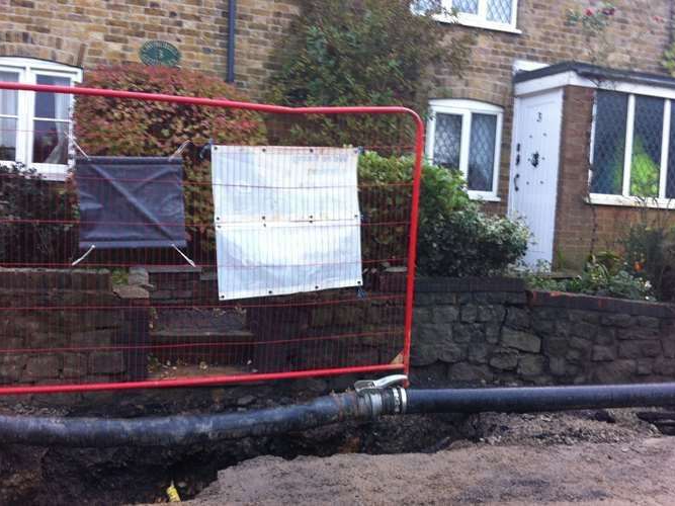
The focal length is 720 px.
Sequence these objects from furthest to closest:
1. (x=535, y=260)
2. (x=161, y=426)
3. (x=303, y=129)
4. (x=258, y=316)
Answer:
(x=535, y=260) → (x=303, y=129) → (x=258, y=316) → (x=161, y=426)

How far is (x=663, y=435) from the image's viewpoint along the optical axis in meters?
5.86

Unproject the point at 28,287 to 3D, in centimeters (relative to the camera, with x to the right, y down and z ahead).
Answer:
(-199, 23, 462)

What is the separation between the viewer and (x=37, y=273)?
4605mm

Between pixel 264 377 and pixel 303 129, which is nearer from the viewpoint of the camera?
pixel 264 377

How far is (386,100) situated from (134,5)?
3.27 metres

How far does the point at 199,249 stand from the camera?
478 centimetres

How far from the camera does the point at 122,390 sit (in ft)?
16.1

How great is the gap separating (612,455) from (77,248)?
4.01m

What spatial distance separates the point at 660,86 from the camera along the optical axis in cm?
968

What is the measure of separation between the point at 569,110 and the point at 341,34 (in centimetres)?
308

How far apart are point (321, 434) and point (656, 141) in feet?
22.9

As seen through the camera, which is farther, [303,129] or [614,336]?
[303,129]

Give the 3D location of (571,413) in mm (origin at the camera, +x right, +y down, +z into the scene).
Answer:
(1952, 1340, 6025)

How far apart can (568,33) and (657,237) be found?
4.63 meters

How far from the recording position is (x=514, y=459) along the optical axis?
504 centimetres

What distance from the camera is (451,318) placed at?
596cm

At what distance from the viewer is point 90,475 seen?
15.6ft

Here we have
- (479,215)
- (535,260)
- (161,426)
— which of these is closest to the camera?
(161,426)

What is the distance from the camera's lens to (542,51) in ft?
34.4

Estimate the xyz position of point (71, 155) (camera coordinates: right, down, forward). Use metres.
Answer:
(-1.74, -0.64, 4.69)

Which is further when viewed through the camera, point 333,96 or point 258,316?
point 333,96

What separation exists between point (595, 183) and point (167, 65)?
18.7ft
